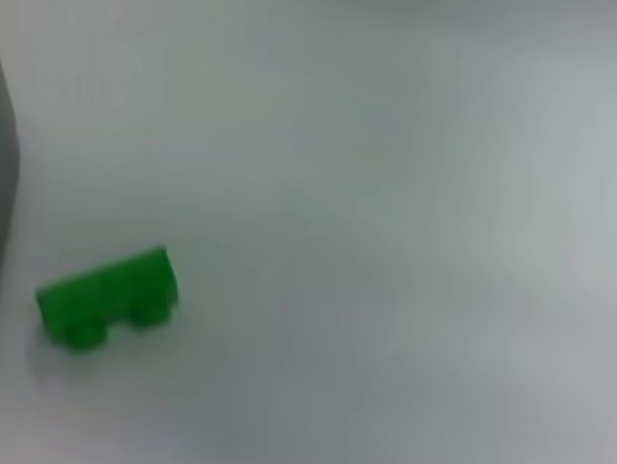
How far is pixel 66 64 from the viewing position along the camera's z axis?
29.0cm

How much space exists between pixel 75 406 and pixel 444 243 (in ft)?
0.321

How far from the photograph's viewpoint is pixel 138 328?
0.263 m

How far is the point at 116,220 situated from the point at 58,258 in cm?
1.7

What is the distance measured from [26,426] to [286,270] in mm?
71

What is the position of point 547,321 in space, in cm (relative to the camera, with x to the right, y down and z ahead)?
(5.7, 2.2, 26.9)

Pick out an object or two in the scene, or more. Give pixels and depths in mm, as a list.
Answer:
- green block (109, 299): 249 mm

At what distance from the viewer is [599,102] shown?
0.295 metres

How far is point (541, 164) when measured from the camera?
0.286 metres

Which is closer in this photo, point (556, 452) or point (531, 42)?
point (556, 452)

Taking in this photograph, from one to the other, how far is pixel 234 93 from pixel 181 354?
0.072m

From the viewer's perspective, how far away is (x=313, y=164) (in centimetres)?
28.3

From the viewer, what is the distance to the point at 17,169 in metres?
0.260

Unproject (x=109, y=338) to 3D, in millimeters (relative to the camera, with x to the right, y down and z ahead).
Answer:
(-47, 25, 262)

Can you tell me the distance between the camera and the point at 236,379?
259 mm

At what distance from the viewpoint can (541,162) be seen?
0.287m
